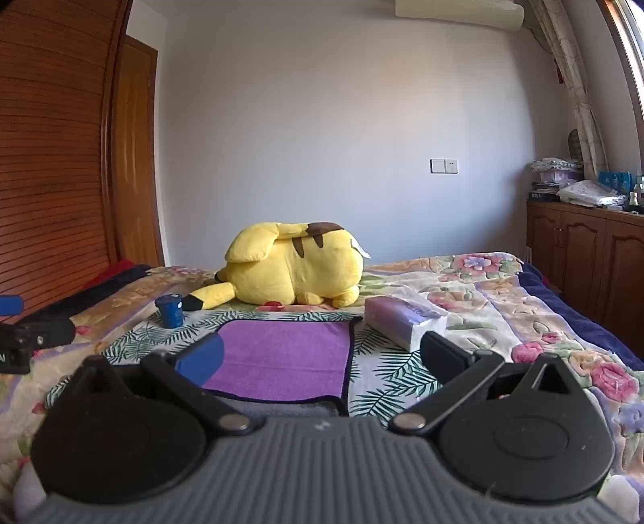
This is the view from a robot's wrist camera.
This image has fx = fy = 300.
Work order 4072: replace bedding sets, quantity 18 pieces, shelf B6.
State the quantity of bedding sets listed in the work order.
18 pieces
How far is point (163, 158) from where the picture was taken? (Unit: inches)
69.3
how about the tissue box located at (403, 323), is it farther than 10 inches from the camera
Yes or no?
yes
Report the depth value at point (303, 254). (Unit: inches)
30.0
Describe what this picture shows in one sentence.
A black gripper is in front of a bed with a floral cover, on which lie a yellow plush toy, a purple cloth, a blue cup and a pack of tissues, in a bedroom with a pale wall and wooden furniture.
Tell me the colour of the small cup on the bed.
The small cup is blue.
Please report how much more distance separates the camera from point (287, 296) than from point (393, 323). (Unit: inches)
10.0
